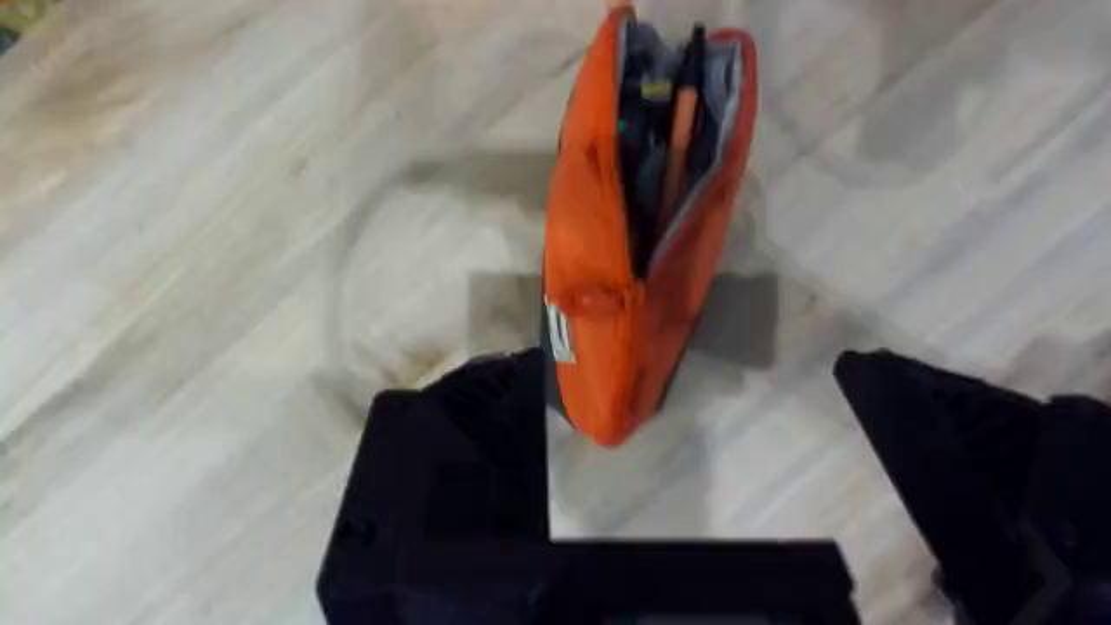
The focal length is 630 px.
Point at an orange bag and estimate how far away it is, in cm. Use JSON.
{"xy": [634, 261], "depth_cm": 29.8}
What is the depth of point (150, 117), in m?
0.372
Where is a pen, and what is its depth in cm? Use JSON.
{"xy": [683, 129], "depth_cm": 33.6}
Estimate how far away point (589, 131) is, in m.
0.303
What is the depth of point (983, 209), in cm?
39.5
